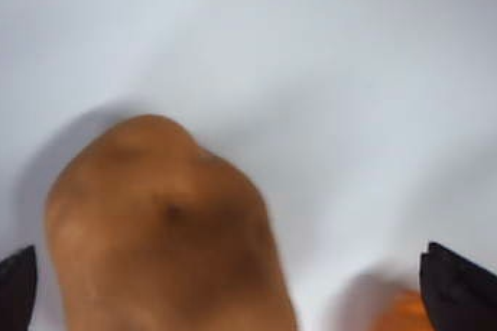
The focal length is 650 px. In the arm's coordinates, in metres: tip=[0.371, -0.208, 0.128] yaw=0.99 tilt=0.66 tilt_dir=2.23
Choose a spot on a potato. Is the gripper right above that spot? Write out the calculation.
Potato: at (172, 272)
Going straight down, the gripper lands at: (196, 277)
Offset right in the picture ≈ -0.006 m
Offset up in the picture ≈ 0.002 m
Picture right, in the arm's axes = (cos(yaw), sin(yaw)) = (cos(0.99), sin(0.99)) = (0.549, 0.836)
Picture up, in the arm's axes = (-sin(yaw), cos(yaw)) = (-0.836, 0.549)
Move = offset right × picture right + offset up × picture up = -0.006 × (0.549, 0.836) + 0.002 × (-0.836, 0.549) = (-0.005, -0.004) m
Target = tip + move = (0.371, -0.208) + (-0.005, -0.004) = (0.366, -0.212) m
Distance to move = √((-0.005)² + (-0.004)²) = 0.006 m
Lined up (within 0.02 m)? 0.006 < 0.02, so yes
